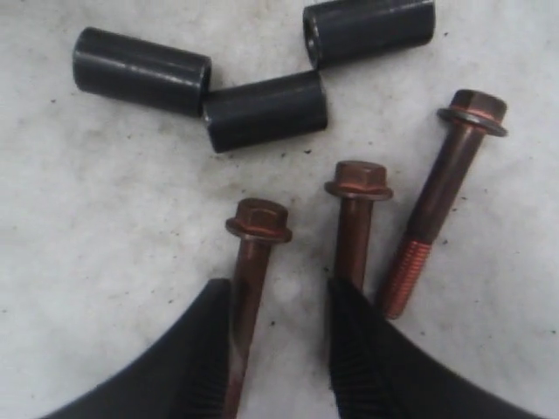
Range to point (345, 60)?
Point (345, 60) sits about 122 mm away.
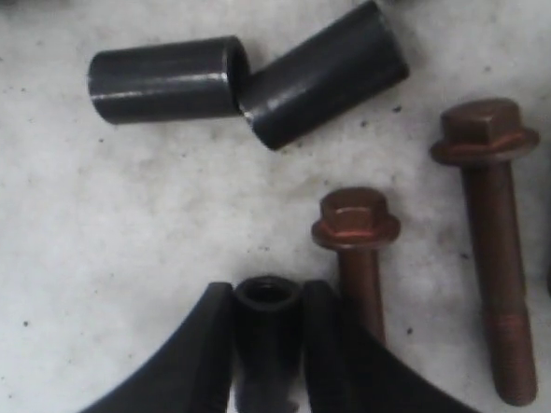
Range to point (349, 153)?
Point (349, 153) sits about 111 mm away.
